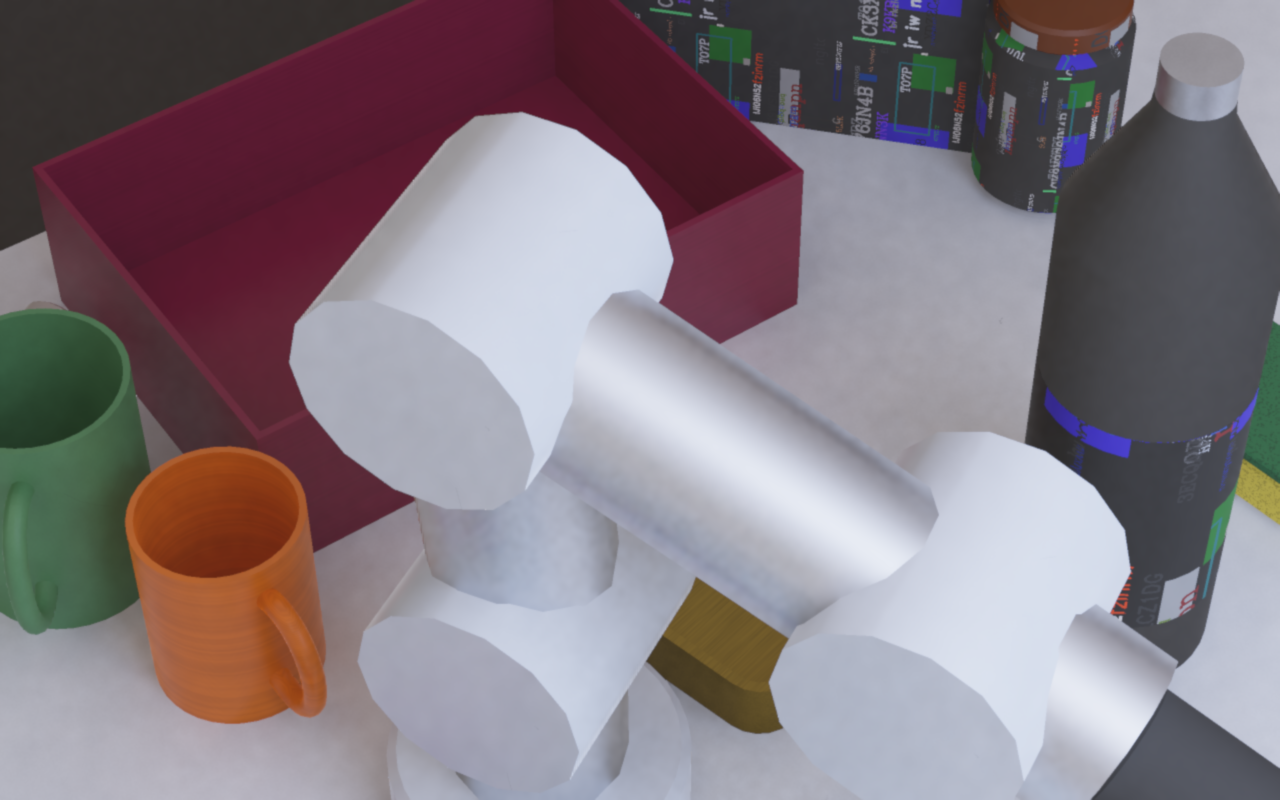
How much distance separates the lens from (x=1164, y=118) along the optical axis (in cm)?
104.5

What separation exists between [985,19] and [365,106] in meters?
0.307

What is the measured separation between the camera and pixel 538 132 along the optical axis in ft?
3.258

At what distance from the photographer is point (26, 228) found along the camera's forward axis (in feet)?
6.198

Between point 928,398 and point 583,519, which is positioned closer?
point 583,519

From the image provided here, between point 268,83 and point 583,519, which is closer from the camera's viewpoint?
point 583,519

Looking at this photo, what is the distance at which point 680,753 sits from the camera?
1170mm

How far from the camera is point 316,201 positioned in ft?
4.719

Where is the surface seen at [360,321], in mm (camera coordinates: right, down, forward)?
(-91, -26, 949)

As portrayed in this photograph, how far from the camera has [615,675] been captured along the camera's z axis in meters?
1.080

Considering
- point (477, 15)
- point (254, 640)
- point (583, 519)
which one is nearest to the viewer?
point (583, 519)

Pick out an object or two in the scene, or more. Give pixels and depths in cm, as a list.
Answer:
- bottle [1162, 331]: 107.7 cm

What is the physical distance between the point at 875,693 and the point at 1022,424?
0.381m

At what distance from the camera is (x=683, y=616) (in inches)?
49.55

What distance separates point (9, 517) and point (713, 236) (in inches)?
13.57

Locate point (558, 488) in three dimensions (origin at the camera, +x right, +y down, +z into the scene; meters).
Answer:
(-0.029, 0.031, 1.020)

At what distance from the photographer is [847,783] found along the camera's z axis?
3.361 feet

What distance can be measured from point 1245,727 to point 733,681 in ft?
0.715
